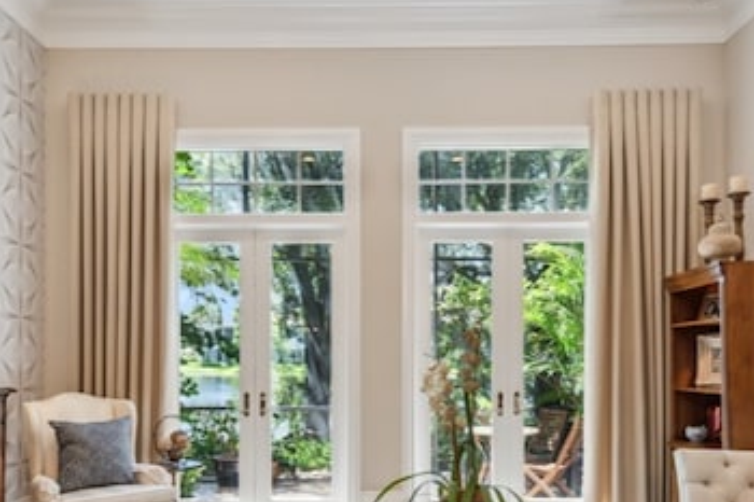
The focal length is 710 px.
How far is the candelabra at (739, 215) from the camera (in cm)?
415.6
